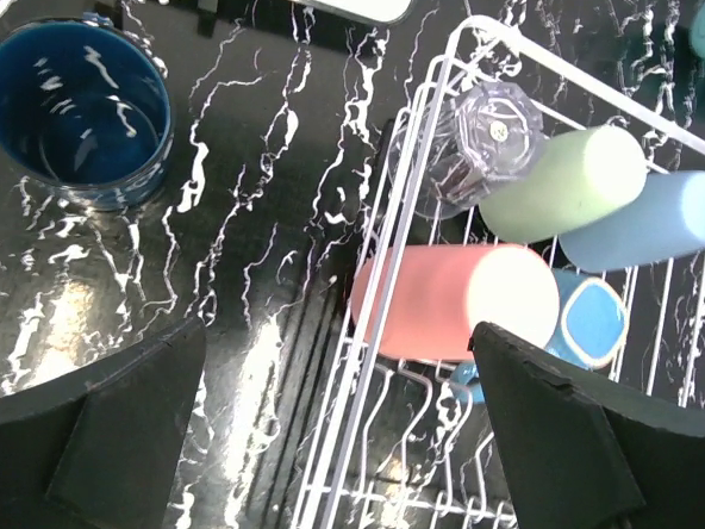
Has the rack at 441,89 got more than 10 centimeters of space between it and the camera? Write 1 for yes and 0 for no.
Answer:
1
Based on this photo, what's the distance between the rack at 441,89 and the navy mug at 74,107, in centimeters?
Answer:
23.0 centimeters
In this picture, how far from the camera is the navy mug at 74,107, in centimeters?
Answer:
29.3 centimeters
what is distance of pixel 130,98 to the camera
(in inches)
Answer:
11.8 inches
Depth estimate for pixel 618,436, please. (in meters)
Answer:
0.073 meters
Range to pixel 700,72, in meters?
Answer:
0.532 meters
